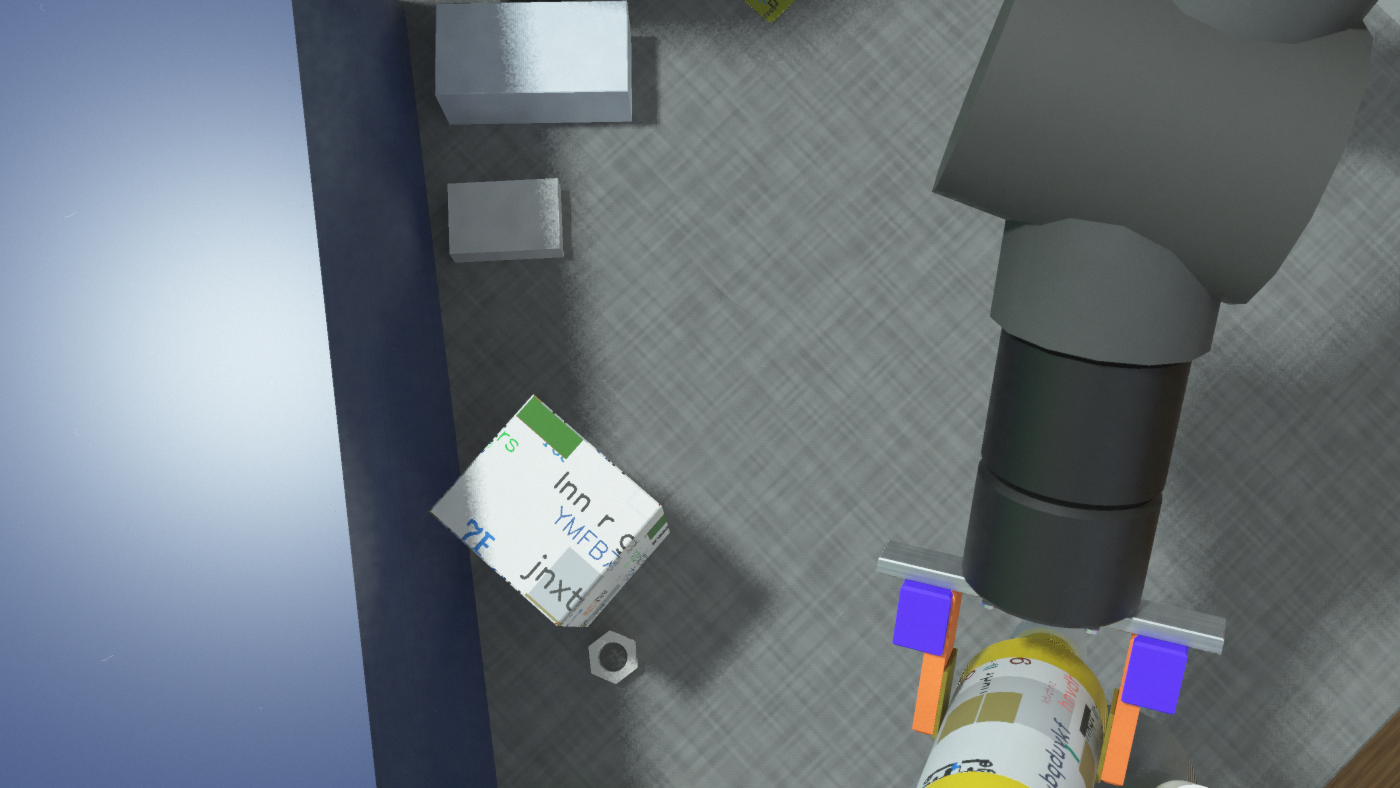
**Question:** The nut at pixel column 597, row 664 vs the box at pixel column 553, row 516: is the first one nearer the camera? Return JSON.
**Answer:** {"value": false}

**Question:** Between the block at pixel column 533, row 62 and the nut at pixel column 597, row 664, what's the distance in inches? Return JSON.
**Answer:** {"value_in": 13.3}

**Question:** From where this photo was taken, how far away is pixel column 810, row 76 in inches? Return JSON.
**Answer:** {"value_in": 36.4}

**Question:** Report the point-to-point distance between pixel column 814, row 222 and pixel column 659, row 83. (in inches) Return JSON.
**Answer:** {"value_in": 4.9}

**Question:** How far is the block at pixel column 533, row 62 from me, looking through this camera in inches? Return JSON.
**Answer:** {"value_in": 34.3}

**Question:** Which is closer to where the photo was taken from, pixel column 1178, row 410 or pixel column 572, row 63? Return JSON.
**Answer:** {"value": "pixel column 1178, row 410"}

